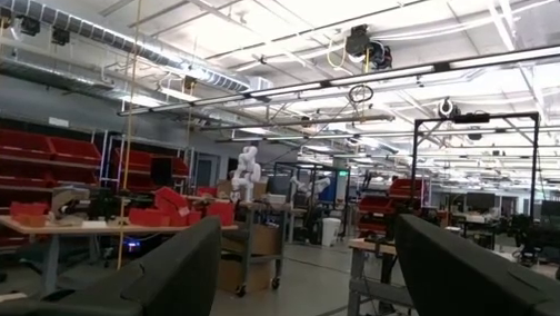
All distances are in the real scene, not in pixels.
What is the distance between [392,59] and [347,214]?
2075 mm

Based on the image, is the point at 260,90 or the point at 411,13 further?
the point at 260,90

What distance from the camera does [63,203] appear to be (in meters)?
2.30

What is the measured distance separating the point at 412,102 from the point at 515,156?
128.6 centimetres

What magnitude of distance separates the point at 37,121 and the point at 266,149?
2.72 m

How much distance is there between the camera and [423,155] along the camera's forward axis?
4.36m

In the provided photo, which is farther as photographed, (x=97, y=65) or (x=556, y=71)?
(x=97, y=65)

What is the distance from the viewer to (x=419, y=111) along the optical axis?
472.1cm

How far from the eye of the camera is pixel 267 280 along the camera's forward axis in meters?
3.50

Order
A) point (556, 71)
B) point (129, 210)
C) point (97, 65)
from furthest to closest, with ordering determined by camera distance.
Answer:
point (97, 65), point (556, 71), point (129, 210)

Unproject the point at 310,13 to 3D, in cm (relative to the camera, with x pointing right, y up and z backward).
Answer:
(30.0, 142.1, -358.8)

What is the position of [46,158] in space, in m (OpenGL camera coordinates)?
(-2.298, -0.007, -3.456)

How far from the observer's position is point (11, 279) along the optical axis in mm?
2978

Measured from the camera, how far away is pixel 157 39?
4.07m

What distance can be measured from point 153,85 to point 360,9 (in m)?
2.77

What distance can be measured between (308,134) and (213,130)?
1.30m

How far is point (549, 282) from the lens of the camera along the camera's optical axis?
65 mm

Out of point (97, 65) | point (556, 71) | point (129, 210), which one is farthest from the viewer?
point (97, 65)

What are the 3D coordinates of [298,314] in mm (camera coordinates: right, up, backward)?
(149, -1285, -2915)

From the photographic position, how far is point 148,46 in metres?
3.86

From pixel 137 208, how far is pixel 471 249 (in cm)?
279.7

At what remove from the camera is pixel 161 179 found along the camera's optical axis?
3635mm

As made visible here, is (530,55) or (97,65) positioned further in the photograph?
(97,65)
